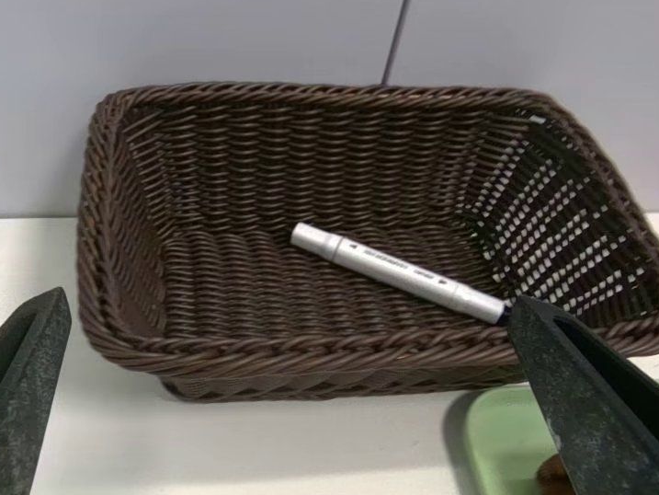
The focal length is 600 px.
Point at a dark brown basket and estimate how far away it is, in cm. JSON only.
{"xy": [460, 177], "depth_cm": 41.0}
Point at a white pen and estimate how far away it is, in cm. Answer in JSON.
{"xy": [338, 248], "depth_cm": 39.2}
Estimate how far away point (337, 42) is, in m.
0.35
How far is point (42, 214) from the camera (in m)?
0.43
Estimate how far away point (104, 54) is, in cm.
34.0
